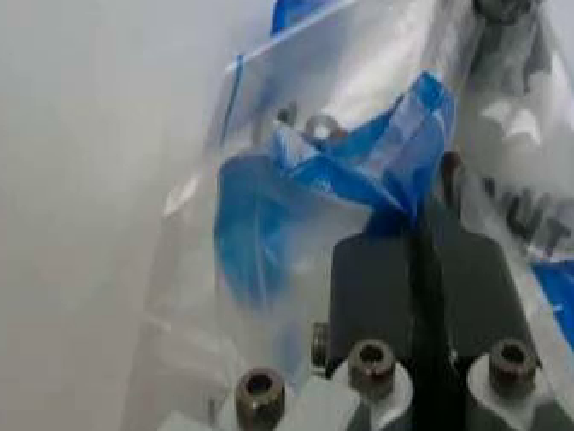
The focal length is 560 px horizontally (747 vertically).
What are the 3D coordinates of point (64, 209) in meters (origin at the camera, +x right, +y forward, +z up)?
(-0.138, 0.367, 0.002)

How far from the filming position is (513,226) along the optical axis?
14.59 inches

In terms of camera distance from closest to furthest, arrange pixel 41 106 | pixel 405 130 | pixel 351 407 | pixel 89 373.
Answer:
pixel 351 407
pixel 405 130
pixel 41 106
pixel 89 373

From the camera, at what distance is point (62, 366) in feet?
1.308

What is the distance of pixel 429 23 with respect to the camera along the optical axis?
0.333 meters

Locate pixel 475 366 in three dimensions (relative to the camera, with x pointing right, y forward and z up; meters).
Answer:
(0.030, 0.085, -0.018)

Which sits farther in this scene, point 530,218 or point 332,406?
point 530,218

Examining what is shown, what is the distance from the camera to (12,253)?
1.210 ft

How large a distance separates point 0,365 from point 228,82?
218mm

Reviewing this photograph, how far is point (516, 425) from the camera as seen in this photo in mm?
77

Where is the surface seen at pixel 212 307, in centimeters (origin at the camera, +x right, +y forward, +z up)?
(-4.3, 34.0, -4.2)

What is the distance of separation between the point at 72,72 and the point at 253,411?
29.6cm

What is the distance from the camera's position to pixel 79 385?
405 mm

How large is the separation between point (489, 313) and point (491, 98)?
0.292m

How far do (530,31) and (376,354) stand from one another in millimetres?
316

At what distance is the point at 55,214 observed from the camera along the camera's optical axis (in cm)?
36.6

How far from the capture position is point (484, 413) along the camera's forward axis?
80mm

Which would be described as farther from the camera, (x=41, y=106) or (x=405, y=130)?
(x=41, y=106)

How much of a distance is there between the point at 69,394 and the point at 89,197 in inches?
4.40

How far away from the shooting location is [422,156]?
124mm

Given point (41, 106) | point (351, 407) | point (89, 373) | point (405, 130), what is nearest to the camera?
point (351, 407)

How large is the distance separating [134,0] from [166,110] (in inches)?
2.04

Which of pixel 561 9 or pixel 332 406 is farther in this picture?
pixel 561 9
